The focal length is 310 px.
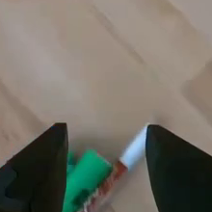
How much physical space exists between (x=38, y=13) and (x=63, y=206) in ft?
0.445

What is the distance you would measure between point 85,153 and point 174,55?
0.091 m

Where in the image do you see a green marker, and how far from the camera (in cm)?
[87,180], 19.6 cm

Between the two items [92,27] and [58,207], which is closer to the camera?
[58,207]

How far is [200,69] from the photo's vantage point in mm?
217

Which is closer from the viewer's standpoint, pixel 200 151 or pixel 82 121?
pixel 200 151

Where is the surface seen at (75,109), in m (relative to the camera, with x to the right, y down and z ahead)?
(-0.021, 0.002, 0.217)

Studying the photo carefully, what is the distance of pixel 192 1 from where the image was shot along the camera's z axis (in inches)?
8.73

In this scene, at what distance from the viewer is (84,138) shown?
0.215 metres

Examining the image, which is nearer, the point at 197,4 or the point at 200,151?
the point at 200,151

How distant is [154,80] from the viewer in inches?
8.55

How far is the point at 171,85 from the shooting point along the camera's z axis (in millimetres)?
216

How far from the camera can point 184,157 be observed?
0.082 m

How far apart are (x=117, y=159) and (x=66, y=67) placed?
73 millimetres

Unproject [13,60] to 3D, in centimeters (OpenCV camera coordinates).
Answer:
(-6.7, -3.3, 22.2)

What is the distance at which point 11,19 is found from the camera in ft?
0.739

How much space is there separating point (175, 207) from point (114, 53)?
15.0cm

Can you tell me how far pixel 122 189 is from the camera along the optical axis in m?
0.211
